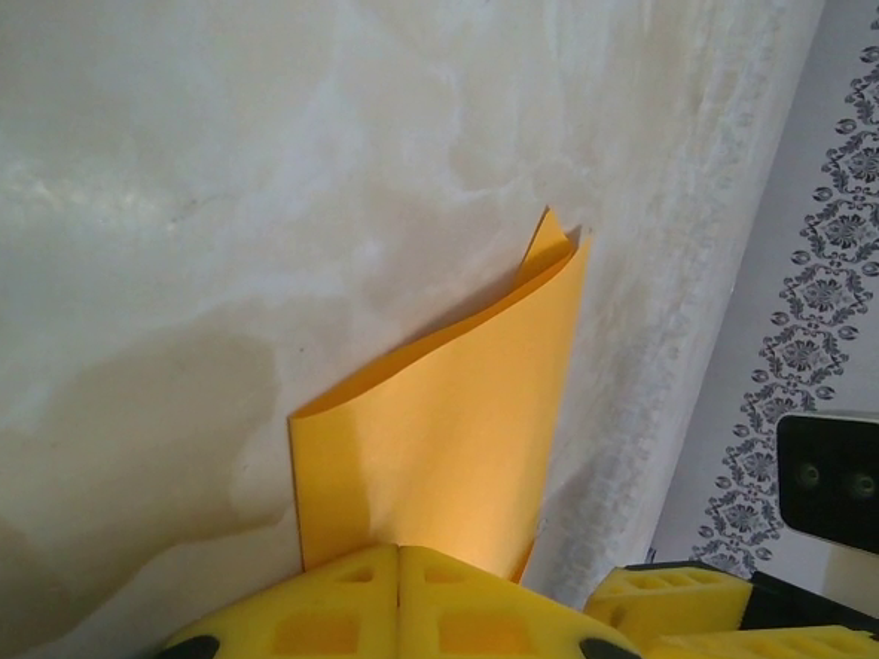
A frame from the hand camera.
**How much space is there between your fingertips and the orange paper at (x=424, y=449)? Reply in plain English.**
The orange paper at (x=424, y=449) sits 2 cm from the gripper's fingertips.

